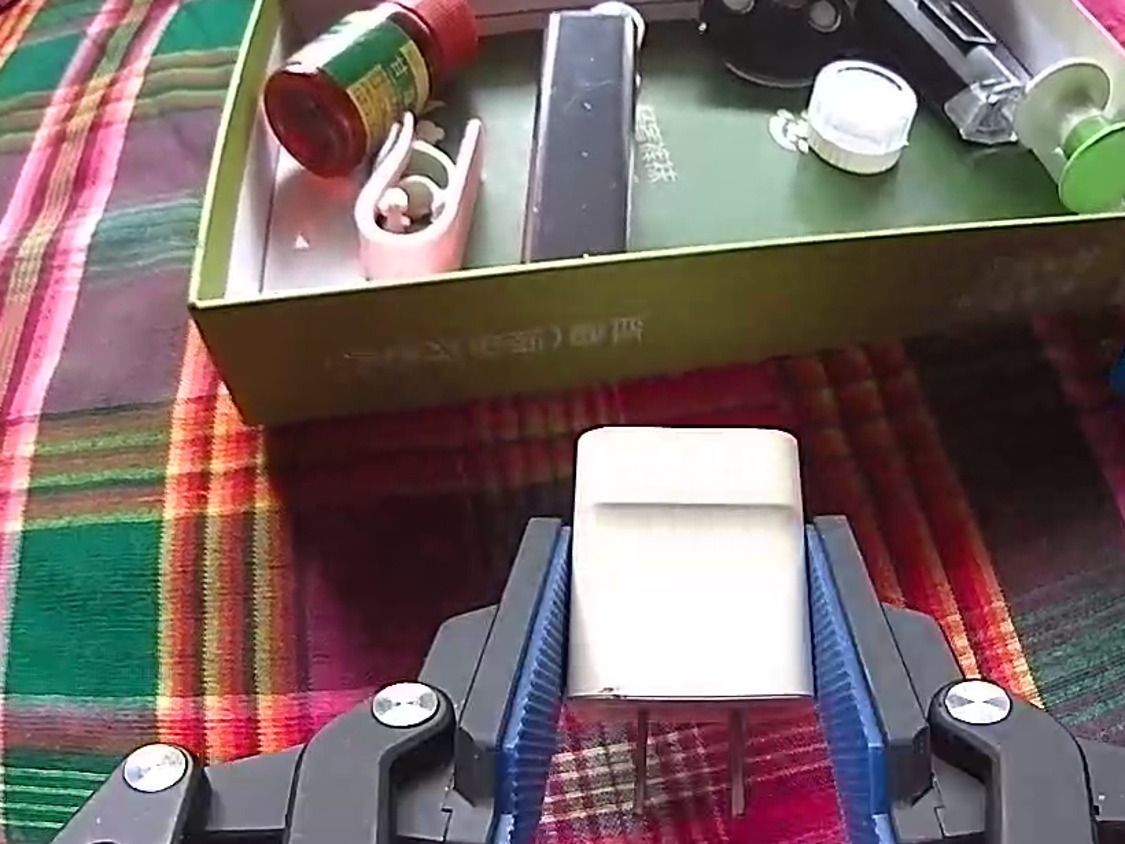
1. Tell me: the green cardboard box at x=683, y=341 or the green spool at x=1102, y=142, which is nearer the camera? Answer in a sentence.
Of the green cardboard box at x=683, y=341 and the green spool at x=1102, y=142, the one in front from the camera's view is the green cardboard box.
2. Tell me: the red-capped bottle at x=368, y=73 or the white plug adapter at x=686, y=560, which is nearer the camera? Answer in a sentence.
Of the red-capped bottle at x=368, y=73 and the white plug adapter at x=686, y=560, the one in front from the camera's view is the white plug adapter.
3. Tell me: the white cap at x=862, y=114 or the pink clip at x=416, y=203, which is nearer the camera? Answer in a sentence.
Of the white cap at x=862, y=114 and the pink clip at x=416, y=203, the one in front from the camera's view is the pink clip.
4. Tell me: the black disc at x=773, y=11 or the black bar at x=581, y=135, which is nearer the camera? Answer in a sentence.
Of the black disc at x=773, y=11 and the black bar at x=581, y=135, the one in front from the camera's view is the black bar.
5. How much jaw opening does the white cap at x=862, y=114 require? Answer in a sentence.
To grasp the white cap at x=862, y=114, the gripper must open about 2.7 centimetres.
